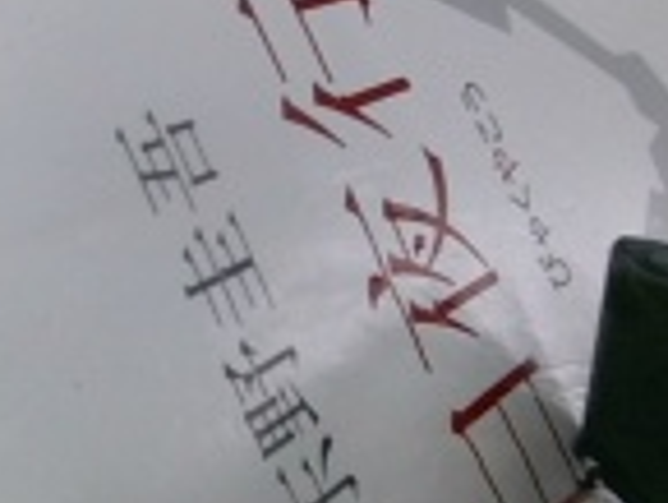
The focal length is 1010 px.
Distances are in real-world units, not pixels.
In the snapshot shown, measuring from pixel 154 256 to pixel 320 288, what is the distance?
0.69 inches

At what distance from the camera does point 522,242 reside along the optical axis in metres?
0.104

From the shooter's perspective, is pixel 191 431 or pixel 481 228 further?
pixel 481 228

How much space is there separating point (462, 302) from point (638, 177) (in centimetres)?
3.0

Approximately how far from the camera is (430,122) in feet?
0.352

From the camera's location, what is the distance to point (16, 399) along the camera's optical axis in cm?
6.9

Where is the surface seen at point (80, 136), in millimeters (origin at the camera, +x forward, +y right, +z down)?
(78, -20, -9)

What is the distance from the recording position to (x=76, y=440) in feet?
0.237

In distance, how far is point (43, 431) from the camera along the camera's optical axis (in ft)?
0.231

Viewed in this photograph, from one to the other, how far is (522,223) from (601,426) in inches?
0.90

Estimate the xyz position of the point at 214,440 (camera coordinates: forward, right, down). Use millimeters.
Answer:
(80, -10, 15)

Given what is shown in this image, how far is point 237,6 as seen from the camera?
0.093 meters

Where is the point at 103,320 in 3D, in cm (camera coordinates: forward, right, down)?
(7.6, -1.8, 0.5)

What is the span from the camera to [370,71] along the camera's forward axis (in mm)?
104

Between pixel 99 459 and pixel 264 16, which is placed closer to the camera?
pixel 99 459

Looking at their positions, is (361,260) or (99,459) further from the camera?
(361,260)

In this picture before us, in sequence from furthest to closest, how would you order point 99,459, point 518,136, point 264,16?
point 518,136, point 264,16, point 99,459

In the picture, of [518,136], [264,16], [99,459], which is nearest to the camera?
[99,459]

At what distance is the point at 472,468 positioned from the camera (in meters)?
0.100

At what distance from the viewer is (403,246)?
10.1 centimetres

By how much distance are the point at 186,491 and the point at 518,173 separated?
57 mm
